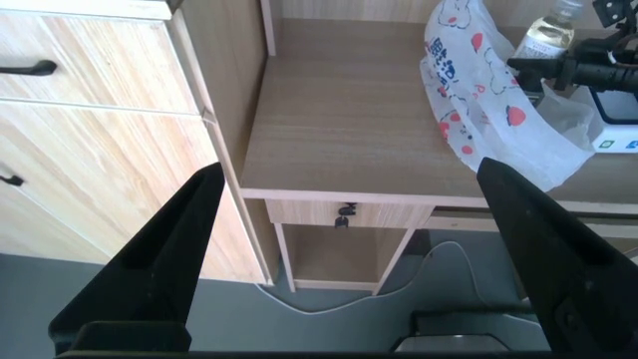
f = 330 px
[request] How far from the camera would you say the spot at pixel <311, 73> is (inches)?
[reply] 25.9
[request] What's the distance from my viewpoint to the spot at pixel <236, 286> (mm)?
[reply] 1127
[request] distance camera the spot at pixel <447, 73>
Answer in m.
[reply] 0.530
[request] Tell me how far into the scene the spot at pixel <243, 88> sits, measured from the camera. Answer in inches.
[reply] 22.5
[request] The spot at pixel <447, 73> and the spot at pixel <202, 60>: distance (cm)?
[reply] 37.1
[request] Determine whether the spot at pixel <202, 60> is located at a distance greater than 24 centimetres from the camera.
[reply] yep
